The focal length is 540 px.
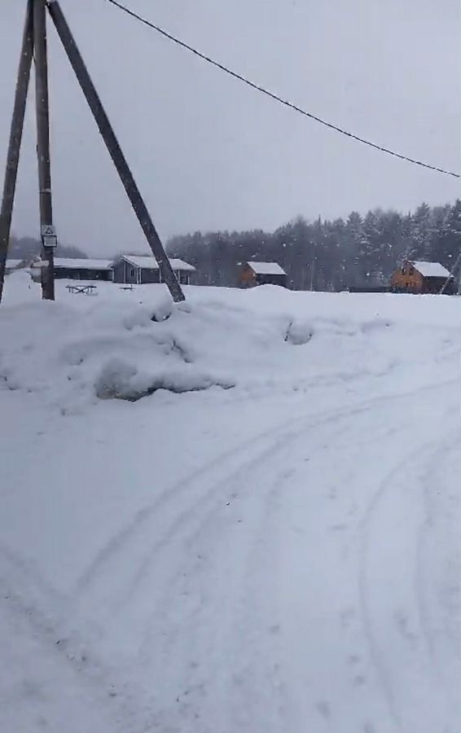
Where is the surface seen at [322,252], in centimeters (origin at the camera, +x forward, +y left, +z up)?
(6184, -1040, 1299)

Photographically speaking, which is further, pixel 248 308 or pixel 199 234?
pixel 199 234

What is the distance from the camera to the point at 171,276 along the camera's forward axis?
8344mm

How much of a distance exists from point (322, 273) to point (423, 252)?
10785 mm

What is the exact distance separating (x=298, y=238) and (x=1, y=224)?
5722 centimetres

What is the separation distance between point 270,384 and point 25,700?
5.09 metres

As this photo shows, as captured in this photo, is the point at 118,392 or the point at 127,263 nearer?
the point at 118,392

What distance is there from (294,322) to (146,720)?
6924mm

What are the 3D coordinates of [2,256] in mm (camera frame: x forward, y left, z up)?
(7539, 3150, 1516)

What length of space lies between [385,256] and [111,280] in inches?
1290

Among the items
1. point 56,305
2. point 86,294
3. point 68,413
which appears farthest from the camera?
point 86,294

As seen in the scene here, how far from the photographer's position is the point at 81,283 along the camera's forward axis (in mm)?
24234

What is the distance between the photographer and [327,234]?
66.9 meters

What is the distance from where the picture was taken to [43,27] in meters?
7.43

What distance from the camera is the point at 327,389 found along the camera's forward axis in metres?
7.28

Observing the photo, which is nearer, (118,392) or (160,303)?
(118,392)

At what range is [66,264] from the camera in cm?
4241

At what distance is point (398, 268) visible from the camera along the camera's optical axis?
170ft

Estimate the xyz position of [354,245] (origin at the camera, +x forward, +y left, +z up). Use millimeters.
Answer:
(64125, -14621, 14237)

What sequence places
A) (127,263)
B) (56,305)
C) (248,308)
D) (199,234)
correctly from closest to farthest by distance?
(56,305)
(248,308)
(127,263)
(199,234)

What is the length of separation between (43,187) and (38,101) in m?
1.19

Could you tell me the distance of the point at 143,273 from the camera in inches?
1597

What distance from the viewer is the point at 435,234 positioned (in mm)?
56312
